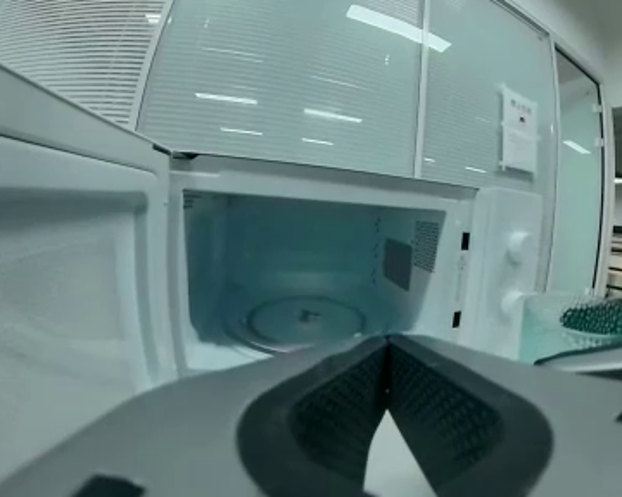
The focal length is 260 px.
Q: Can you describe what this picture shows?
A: A gripper is in front of an open, empty white microwave, with glass partitions and blinds behind it.
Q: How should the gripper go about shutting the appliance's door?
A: Push it gently from its outer side
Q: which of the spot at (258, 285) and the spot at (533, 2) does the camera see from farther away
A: The spot at (533, 2)
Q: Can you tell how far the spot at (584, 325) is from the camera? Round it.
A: 0.12 m
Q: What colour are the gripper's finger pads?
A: Black
